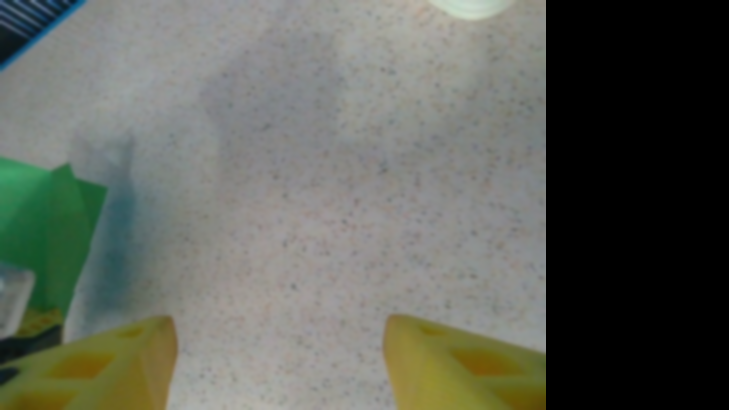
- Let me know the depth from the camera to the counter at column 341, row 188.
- 23.5cm
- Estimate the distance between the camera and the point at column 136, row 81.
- 36.8cm
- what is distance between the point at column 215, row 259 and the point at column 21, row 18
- 51.2cm
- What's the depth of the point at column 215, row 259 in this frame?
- 27.9cm
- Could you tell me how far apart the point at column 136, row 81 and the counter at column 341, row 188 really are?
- 27.2cm
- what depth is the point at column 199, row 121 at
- 31.2cm
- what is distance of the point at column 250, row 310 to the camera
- 25.6cm
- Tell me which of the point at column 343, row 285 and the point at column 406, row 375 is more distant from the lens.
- the point at column 343, row 285
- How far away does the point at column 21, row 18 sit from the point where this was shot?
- 49.7cm
